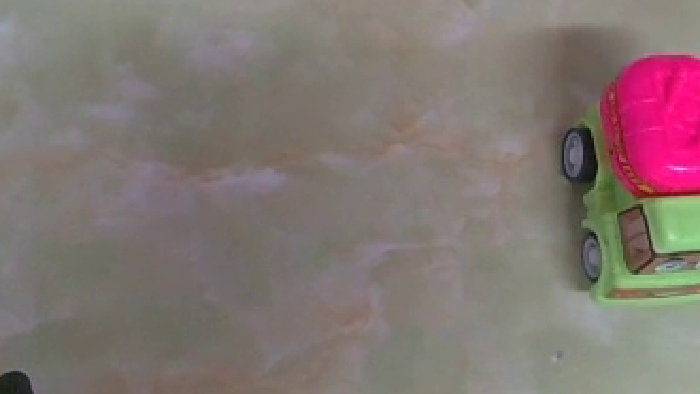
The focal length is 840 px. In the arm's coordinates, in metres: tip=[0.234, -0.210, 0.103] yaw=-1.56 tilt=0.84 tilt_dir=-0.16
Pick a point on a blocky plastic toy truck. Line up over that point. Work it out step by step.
Blocky plastic toy truck: at (662, 179)
Where the gripper would land: (304, 368)
Gap right in the image ~ 0.067 m
Gap up in the image ~ 0.036 m
Image right, in the arm's axes = (cos(yaw), sin(yaw)) = (cos(-1.56), sin(-1.56)) = (0.011, -1.000)
Image up, in the arm's axes = (-sin(yaw), cos(yaw)) = (1.000, 0.011)
Move = gap right * image right + gap up * image up = 0.067 * (0.011, -1.000) + 0.036 * (1.000, 0.011) = (0.037, -0.067) m
Target = tip + move = (0.234, -0.210) + (0.037, -0.067) = (0.271, -0.277) m
Length of the move = sqrt(0.037**2 + (-0.067)**2) = 0.077 m
Lined up already (within 0.02 m)? 0.077 >= 0.02, so no
